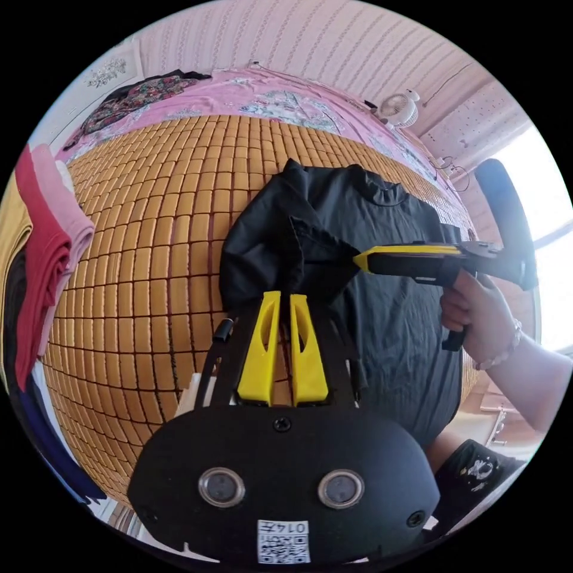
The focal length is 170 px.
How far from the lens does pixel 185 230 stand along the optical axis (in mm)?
166

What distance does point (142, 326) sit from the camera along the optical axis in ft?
0.431

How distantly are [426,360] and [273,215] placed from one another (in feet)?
1.110

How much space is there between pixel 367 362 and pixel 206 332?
191 millimetres

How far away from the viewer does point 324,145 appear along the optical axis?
0.290 m

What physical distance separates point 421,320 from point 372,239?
167 mm

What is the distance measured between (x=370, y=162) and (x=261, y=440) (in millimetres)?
524

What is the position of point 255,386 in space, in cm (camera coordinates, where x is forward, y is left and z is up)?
(6.2, 1.4, -3.8)

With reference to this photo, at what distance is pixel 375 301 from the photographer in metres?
0.214

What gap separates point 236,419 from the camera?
0.150 ft

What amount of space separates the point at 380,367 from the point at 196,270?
0.832ft

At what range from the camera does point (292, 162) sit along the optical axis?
21.2 cm

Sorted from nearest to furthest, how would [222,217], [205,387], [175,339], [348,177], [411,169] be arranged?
[205,387] < [175,339] < [222,217] < [348,177] < [411,169]

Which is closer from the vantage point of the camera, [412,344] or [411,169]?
[412,344]

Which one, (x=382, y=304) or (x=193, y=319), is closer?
(x=193, y=319)

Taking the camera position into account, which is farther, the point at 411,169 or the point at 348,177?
the point at 411,169

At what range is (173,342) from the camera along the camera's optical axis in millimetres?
139

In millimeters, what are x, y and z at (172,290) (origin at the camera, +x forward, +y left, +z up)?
(149, 121, 2)

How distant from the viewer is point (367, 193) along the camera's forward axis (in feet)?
0.843

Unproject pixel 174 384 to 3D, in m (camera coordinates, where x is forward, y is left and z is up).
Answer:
(0.129, 0.115, -0.091)

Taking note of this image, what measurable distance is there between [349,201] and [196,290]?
25.9 cm

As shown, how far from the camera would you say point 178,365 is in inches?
5.33

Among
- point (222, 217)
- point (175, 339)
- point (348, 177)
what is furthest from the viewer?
point (348, 177)
